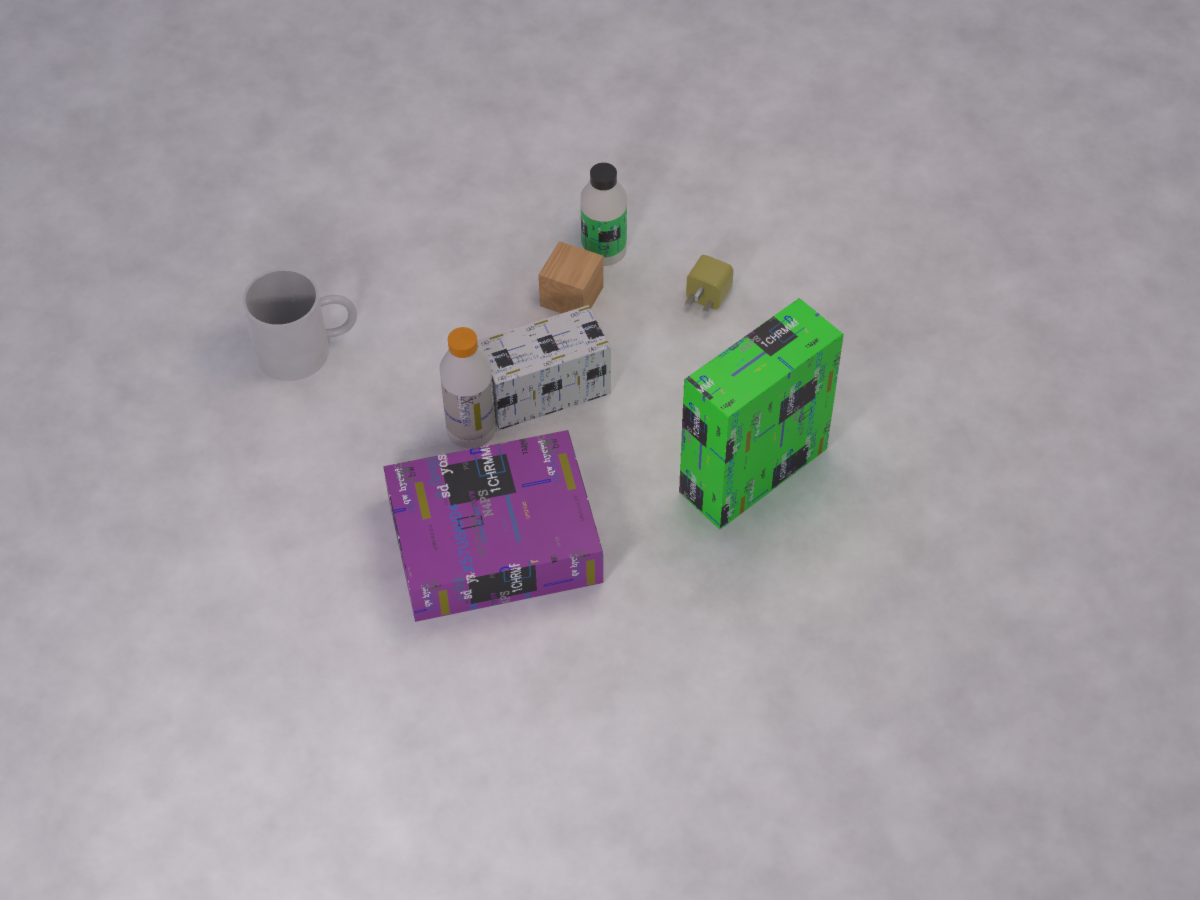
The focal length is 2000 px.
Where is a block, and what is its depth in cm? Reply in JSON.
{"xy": [570, 279], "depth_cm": 219.9}
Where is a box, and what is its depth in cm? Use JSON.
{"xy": [493, 525], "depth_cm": 200.3}
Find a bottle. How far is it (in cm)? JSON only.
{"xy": [467, 391], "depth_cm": 205.2}
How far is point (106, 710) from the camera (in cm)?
195.1
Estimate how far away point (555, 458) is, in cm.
205.1
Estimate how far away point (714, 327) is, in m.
2.227
